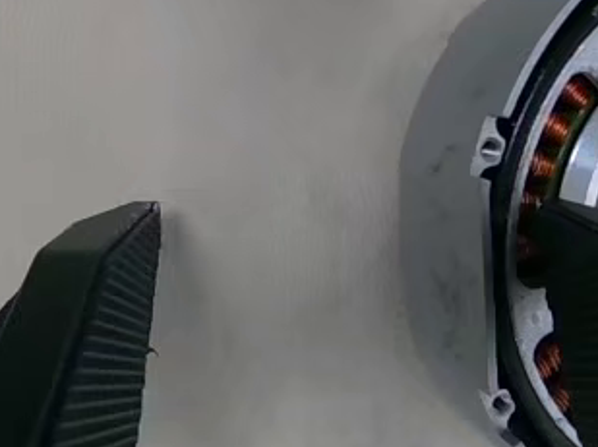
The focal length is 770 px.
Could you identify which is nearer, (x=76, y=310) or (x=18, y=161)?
(x=76, y=310)

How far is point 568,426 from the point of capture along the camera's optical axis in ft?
0.35

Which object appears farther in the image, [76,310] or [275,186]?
[275,186]

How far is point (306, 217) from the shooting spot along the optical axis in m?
0.12

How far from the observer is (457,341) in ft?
0.36

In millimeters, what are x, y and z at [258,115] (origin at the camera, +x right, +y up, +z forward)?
(-6, 16, 114)

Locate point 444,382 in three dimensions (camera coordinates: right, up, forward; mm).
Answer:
(23, -25, 125)

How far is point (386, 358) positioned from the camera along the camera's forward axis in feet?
0.42

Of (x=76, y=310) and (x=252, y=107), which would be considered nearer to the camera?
(x=76, y=310)

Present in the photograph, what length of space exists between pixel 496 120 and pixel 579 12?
0.02 m

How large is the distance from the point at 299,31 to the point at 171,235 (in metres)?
0.04

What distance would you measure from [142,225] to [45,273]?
23mm

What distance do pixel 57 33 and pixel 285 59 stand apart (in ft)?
0.11

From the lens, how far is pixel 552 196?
10.5 cm

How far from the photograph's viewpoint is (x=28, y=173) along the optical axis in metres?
0.11

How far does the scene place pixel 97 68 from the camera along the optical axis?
10.6 cm

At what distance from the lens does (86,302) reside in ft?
0.24

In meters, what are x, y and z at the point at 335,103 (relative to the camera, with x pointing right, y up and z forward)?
(0.006, 0.019, 0.117)

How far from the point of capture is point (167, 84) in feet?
0.36

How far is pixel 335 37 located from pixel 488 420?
5.9 centimetres

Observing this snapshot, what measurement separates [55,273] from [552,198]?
0.07m
